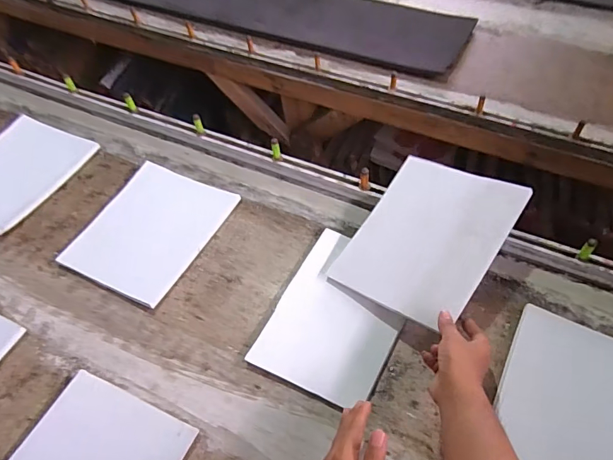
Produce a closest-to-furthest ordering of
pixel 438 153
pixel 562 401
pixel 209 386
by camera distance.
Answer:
1. pixel 562 401
2. pixel 209 386
3. pixel 438 153

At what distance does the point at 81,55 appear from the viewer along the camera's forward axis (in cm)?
178.3

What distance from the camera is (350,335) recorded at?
0.641 meters

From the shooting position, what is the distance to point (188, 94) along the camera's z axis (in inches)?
70.69

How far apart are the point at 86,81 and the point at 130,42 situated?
22.57 inches

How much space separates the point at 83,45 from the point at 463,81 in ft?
4.778

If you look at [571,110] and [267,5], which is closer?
[571,110]

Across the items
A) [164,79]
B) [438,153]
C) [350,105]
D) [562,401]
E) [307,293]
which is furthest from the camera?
[164,79]

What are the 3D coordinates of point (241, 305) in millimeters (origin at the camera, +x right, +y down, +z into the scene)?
(-107, 129, 717)

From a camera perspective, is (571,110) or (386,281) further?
(571,110)

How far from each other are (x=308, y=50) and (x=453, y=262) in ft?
2.513

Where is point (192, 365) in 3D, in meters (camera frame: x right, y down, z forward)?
(-0.176, 0.212, 0.659)

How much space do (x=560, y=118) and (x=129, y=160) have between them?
0.933m

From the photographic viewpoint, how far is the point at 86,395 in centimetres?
60.7

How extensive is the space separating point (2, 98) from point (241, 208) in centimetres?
69.3

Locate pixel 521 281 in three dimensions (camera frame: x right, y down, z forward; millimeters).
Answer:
(352, 87, 688)

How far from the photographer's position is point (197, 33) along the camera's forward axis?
1.247 m

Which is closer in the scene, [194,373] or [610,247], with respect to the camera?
[194,373]

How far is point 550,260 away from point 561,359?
17.1 cm

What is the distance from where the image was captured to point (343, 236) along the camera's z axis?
0.760 meters

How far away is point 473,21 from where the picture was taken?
3.958ft

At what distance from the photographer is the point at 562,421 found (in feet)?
1.711

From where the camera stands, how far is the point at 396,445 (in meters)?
0.555
